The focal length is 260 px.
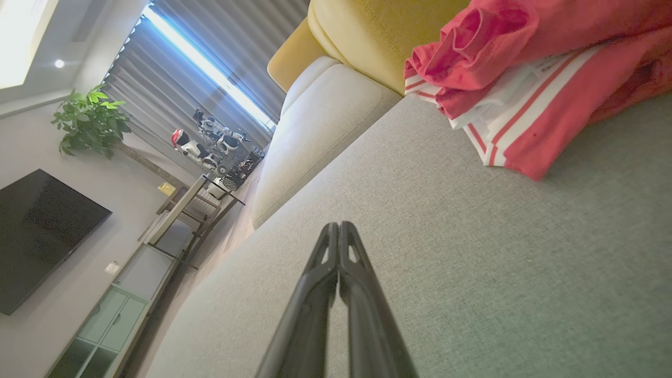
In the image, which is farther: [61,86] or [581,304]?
[61,86]

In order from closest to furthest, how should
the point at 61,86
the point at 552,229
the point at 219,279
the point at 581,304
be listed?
the point at 581,304 → the point at 552,229 → the point at 219,279 → the point at 61,86

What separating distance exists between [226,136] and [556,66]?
3.733 metres

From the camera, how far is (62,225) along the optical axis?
216.3 cm

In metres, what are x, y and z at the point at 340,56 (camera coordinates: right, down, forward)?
(0.023, -0.914, 1.531)

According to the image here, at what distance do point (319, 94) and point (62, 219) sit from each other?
2.665 metres

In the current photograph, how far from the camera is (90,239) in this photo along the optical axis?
7.563 feet

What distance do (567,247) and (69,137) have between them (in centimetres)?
400.9

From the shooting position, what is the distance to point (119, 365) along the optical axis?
181.3cm

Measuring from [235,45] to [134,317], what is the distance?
10.571 ft

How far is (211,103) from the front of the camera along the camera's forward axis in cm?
355.7

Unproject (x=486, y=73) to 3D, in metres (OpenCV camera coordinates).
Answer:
(0.090, -0.081, 0.151)

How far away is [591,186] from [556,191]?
0.058 feet

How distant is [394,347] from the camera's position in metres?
0.057

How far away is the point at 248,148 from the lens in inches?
137.02

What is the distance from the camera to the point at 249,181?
10.360 ft

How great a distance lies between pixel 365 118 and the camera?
640 millimetres

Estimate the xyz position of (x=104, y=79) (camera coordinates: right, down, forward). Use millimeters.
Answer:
(-2992, -1683, 3193)

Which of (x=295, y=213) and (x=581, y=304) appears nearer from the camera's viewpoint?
(x=581, y=304)

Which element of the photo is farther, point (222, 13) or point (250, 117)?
point (250, 117)

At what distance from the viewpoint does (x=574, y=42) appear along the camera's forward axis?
0.138 metres

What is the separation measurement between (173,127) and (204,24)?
141.5 centimetres

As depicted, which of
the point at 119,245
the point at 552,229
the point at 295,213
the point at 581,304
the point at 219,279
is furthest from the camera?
the point at 119,245
